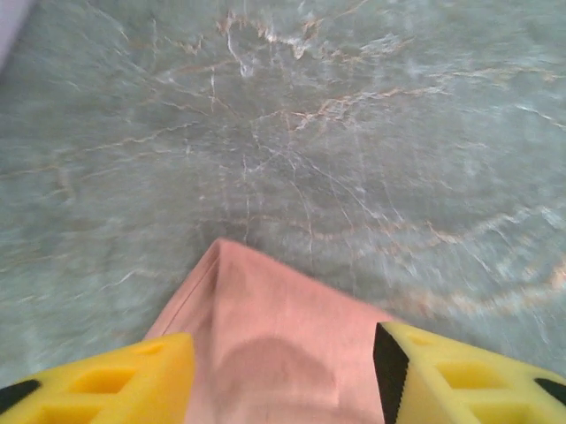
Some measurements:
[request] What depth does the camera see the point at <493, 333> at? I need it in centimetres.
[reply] 15.7
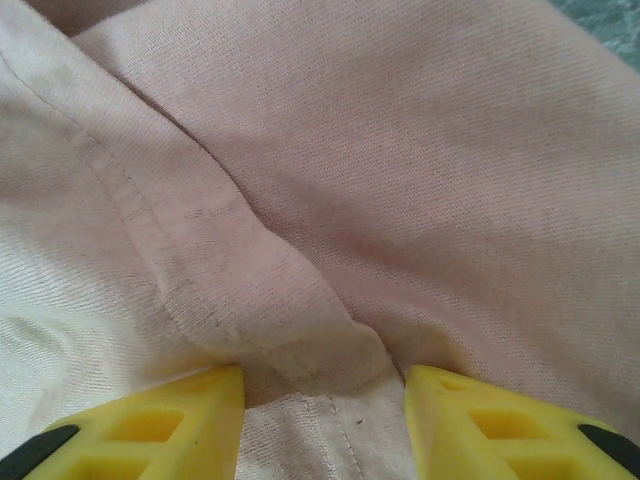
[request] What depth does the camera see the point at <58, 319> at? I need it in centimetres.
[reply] 8.7
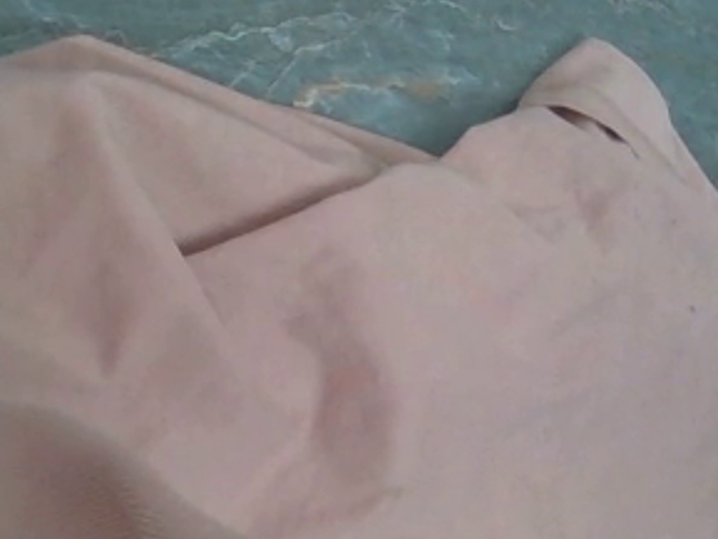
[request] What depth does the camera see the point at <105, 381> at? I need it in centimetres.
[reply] 24.6
